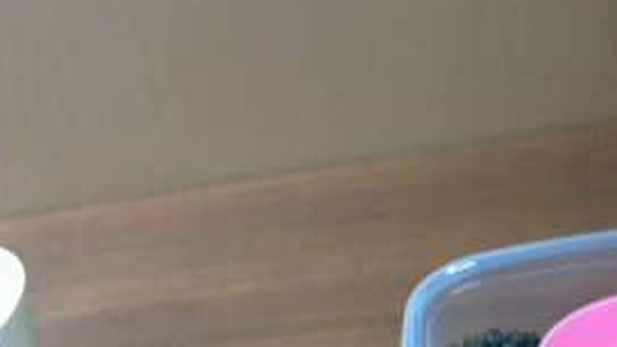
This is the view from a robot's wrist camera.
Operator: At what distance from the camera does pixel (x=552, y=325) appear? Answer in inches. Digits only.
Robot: 12.9
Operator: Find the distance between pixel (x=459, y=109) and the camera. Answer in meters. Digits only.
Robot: 0.611
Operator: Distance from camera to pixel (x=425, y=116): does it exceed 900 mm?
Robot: Nope.
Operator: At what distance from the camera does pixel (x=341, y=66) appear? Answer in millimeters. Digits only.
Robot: 606
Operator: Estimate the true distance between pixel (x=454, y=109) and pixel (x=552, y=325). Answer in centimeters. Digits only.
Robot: 30.9
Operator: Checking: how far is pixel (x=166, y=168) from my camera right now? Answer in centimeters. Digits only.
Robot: 66.7
